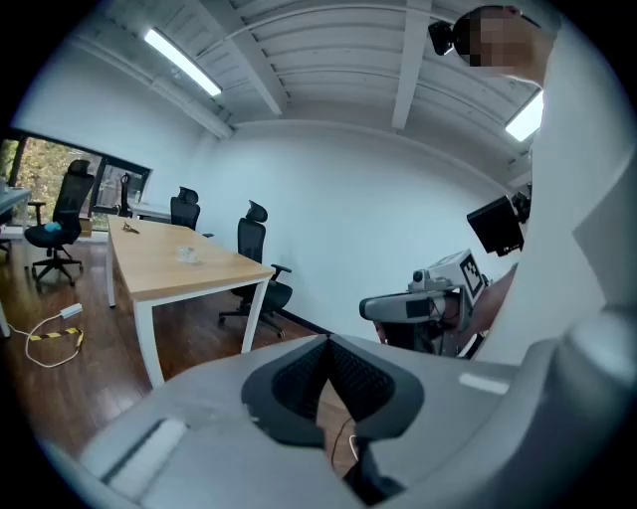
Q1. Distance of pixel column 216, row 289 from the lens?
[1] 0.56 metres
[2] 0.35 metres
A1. [1]

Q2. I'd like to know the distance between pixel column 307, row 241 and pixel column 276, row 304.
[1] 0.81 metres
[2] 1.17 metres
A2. [1]

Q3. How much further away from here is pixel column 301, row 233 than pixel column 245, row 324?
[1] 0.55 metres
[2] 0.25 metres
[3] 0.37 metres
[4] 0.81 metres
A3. [3]

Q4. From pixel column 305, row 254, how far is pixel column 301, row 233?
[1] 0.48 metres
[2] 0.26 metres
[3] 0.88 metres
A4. [2]

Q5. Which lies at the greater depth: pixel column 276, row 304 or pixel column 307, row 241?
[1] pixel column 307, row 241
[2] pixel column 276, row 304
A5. [1]

